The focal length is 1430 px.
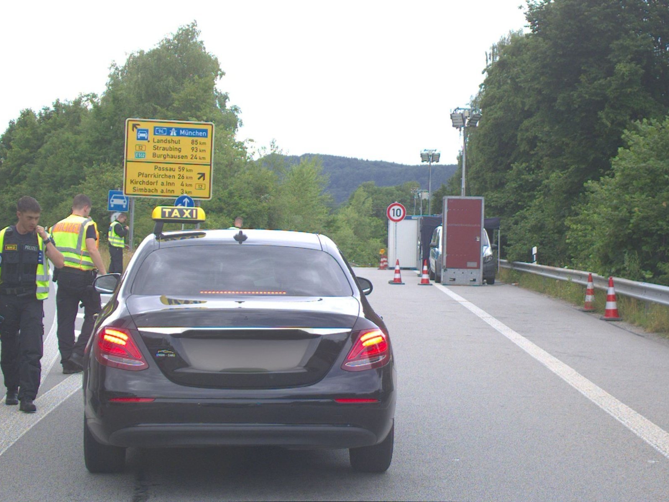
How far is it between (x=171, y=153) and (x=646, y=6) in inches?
729

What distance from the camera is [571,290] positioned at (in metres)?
35.7

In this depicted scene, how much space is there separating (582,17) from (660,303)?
21888mm

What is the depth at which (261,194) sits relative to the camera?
208 ft

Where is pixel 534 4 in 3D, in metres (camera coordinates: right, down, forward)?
(6.41, -7.84, 45.93)

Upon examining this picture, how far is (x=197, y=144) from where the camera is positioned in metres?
54.0

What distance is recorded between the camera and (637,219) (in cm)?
2711

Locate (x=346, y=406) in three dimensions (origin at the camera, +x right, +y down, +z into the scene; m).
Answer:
(0.06, 0.79, 7.35)

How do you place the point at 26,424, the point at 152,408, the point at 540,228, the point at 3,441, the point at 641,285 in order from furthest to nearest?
1. the point at 540,228
2. the point at 641,285
3. the point at 26,424
4. the point at 3,441
5. the point at 152,408

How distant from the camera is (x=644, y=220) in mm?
26999

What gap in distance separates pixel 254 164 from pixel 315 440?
59.2 metres

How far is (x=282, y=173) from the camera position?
65357 mm

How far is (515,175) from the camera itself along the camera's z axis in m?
62.3

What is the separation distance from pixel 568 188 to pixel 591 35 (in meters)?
11.5

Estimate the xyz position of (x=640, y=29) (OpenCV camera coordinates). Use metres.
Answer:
(9.13, -6.56, 42.74)

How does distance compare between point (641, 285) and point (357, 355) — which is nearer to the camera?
point (357, 355)

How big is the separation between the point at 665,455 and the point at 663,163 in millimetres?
17138

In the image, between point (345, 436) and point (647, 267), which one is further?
point (647, 267)

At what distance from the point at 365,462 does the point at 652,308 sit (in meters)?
17.4

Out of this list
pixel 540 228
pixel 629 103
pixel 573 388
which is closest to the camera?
pixel 573 388

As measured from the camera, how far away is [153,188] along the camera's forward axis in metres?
53.7

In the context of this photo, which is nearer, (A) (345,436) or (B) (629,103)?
(A) (345,436)

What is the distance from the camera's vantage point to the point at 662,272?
27222 mm
